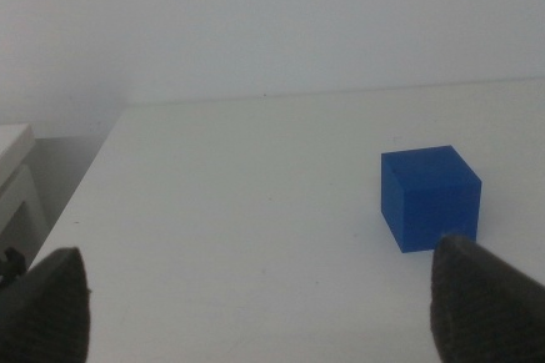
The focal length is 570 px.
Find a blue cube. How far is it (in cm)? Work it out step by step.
Pixel: (430, 182)
Edges: (382, 204), (479, 192)
Size in the image = sqrt((479 - 382)^2 + (204 - 192)^2) = 98 px
True size ≈ 6.7 cm
Depth = focal length * true size / size in the image = 570 * 6.7 / 98 = 39.0 cm
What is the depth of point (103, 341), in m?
0.34
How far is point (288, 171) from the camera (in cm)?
50.0
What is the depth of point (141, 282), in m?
0.39
